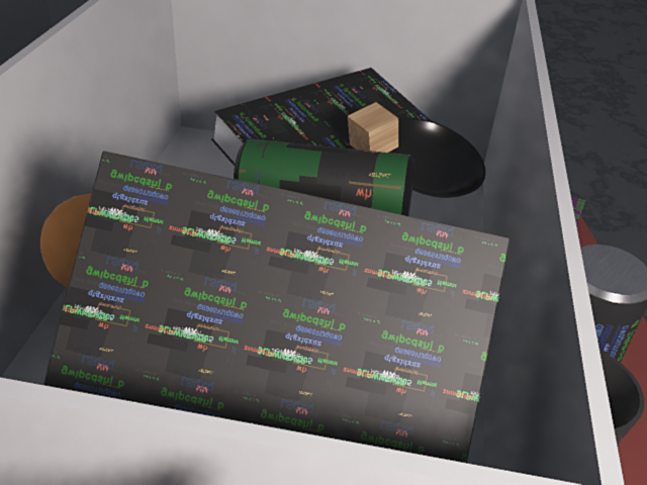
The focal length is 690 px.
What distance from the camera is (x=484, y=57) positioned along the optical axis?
0.76m

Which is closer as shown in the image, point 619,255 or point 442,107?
point 619,255

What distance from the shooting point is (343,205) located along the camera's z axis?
0.35 metres

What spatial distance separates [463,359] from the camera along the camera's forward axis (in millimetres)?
347

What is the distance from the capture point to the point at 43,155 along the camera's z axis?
565 mm

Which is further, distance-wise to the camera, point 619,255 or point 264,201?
point 619,255

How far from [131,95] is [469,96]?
14.71 inches

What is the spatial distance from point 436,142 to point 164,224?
350 mm

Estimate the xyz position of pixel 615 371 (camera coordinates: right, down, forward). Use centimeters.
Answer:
(20.7, 9.2, 48.9)

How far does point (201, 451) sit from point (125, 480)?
4.8cm

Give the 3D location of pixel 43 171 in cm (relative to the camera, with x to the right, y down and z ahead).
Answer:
(-23.0, -5.9, 56.9)

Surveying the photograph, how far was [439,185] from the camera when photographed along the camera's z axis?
1.977ft

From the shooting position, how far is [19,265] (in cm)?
55.4

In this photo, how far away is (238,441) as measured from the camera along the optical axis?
263 mm

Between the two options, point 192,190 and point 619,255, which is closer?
point 192,190

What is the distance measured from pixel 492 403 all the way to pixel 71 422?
335 millimetres

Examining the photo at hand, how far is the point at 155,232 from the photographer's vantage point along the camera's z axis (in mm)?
353
